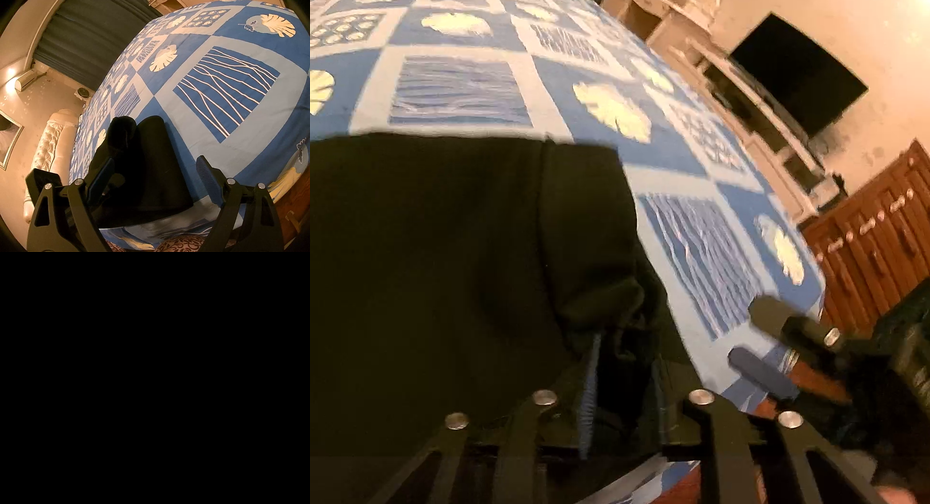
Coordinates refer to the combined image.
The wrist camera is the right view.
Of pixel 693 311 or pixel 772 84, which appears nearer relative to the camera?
pixel 693 311

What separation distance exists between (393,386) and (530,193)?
0.120m

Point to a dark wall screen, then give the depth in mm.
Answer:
(801, 76), 1239 mm

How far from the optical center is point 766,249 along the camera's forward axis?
1.378 feet

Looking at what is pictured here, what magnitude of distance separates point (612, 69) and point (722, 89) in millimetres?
1526

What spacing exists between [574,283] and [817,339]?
0.113m

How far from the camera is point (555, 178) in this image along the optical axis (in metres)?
0.140

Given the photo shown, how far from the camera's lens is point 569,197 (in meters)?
0.140

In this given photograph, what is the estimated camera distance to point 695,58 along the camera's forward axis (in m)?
1.749

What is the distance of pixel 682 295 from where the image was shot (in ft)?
0.831

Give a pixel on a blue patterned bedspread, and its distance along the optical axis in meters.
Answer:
(456, 87), 0.245 meters

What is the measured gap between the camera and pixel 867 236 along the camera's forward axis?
3.177ft

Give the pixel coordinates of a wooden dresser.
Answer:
(897, 234)

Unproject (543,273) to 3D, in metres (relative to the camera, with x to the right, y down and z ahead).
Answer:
(-0.036, 0.010, 0.135)

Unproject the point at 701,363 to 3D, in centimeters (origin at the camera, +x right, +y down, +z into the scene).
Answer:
(6.7, 9.1, 22.2)

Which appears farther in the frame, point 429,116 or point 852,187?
point 852,187

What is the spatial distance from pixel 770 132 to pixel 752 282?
1.475 m

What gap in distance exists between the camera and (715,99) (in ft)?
5.305

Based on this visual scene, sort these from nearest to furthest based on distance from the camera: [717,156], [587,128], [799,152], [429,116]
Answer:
1. [429,116]
2. [587,128]
3. [717,156]
4. [799,152]

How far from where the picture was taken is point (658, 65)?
0.734m
